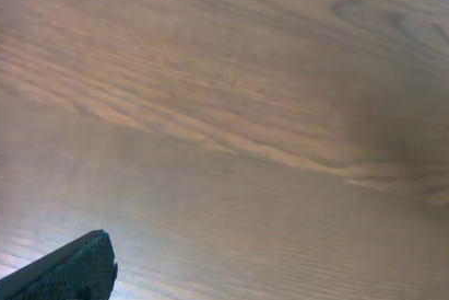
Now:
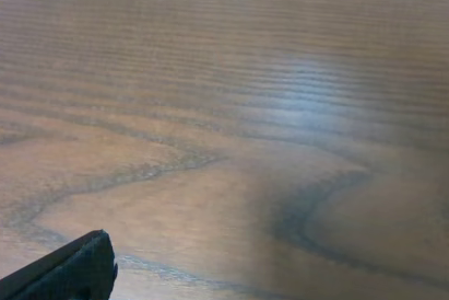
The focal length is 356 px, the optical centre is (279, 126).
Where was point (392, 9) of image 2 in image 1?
[324, 225]
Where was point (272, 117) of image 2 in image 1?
[249, 294]
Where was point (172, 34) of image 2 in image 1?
[198, 230]
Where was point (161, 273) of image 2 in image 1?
out of view
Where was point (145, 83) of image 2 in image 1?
[182, 265]
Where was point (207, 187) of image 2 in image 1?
out of view
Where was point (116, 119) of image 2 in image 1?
[165, 288]
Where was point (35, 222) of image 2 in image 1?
out of view
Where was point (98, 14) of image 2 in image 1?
[153, 209]
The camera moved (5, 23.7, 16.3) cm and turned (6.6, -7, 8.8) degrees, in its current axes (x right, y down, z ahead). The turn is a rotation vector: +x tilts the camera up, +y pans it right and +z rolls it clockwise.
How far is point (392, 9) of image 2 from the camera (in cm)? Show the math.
Match in image 1: (324, 225)
Lens distortion: small
With the camera's turn undone = (324, 225) rotated by (-6.6, 7, -8.8) degrees = (391, 262)
Disparity in y = 262 - 9 = 253 px
Pixels from centre = 262 - 126 = 136 px
Depth = (focal length × move down - pixels from centre × move ahead) / disparity = (356 × 23.7 - 136 × 16.3) / 253 = (8437.2 - 2216.8) / 253 = 6220.4 / 253 = 24.6 cm
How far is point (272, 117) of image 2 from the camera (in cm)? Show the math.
Match in image 1: (249, 294)
Lens distortion: small
With the camera's turn undone = (249, 294) rotated by (-6.6, 7, -8.8) degrees = (323, 347)
Disparity in y = 347 - 117 = 230 px
Pixels from centre = 347 - 126 = 221 px
Depth = (focal length × move down - pixels from centre × move ahead) / disparity = (356 × 23.7 - 221 × 16.3) / 230 = (8437.2 - 3602.3) / 230 = 4834.9 / 230 = 21.0 cm
